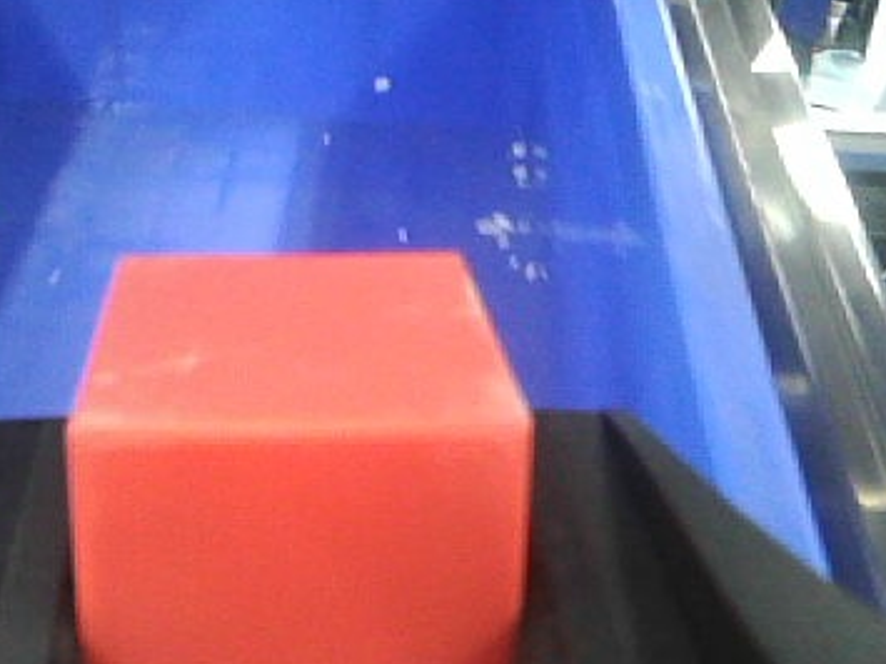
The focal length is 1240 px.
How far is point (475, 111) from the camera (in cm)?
66.2
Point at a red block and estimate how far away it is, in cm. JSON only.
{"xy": [300, 505], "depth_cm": 9.1}
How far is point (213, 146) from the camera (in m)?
0.656
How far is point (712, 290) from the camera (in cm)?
31.1
